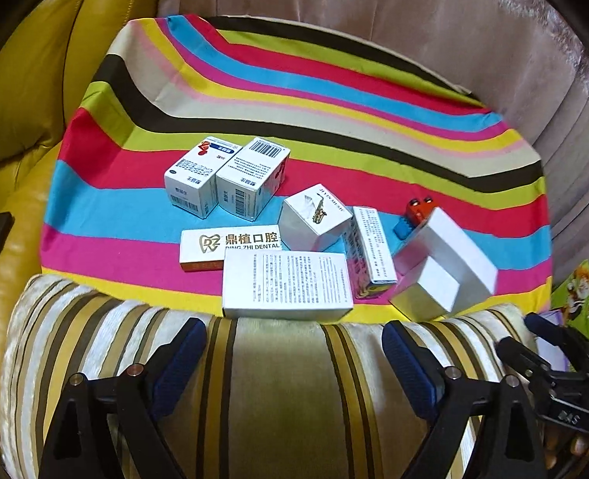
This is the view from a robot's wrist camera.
Give the 3D distance separating the surface at (338, 427) and the surface at (171, 111).
39.6cm.
Looking at this photo, what's the depth of the surface at (405, 364)?
7.6cm.
The surface at (112, 345) closer than 20cm to the lens?
Yep.
Is the surface at (338, 427) nearer the camera than the surface at (453, 106), or is it the reverse?
The surface at (338, 427).
how far behind the surface at (376, 369), depth-wise, is the surface at (171, 111)?
17.7cm.
How far away does the surface at (229, 338) sit from the point where this was shot?
11.4cm.
